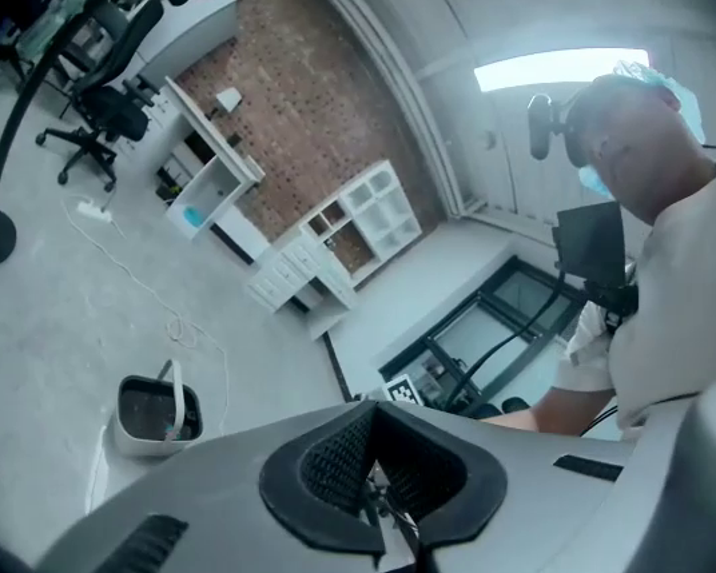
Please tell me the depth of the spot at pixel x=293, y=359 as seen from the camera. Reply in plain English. Maybe 1.66 m.
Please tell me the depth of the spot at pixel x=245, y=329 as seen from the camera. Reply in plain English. Maybe 1.38 m.
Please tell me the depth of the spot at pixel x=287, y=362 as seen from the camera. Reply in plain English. Maybe 1.56 m.
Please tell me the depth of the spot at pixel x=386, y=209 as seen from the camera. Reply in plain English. Maybe 2.31 m.
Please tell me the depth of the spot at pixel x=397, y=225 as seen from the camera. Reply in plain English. Maybe 2.39 m.
